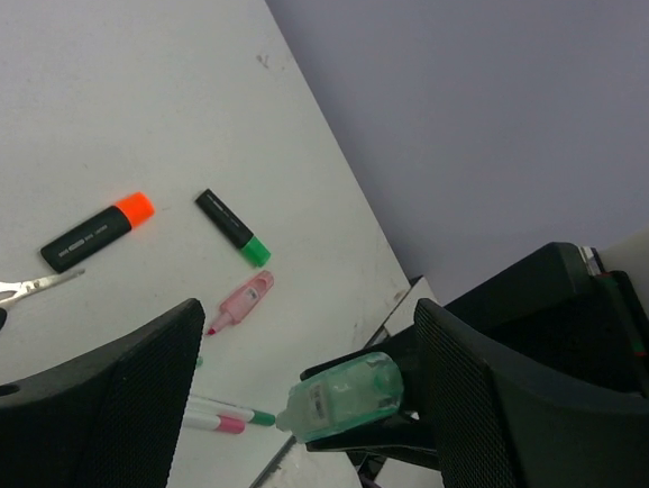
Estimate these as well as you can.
Q1. Relative to the camera, is point (629, 195) farther off than point (474, 415)? Write 1 for yes and 0 for no.
A1. 1

Q2. How far is point (593, 97) from me, looking through this camera?
A2. About 60.8 centimeters from the camera.

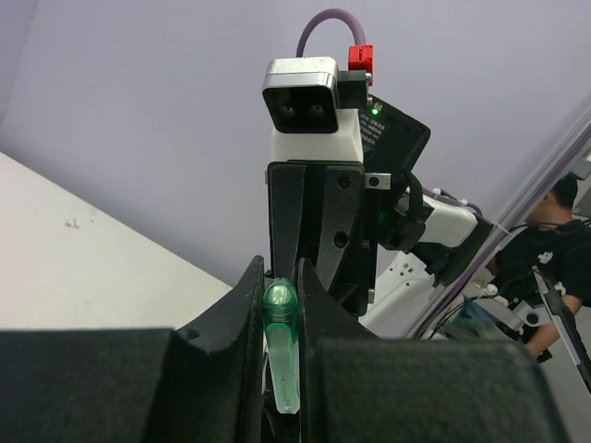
Q3. Relative to the camera, is point (137, 147) farther off than point (107, 274)? Write 1 for yes and 0 for no.
A3. 1

Q4. How far is point (449, 112) from me, looking through this camera?
A4. About 68.3 centimeters from the camera.

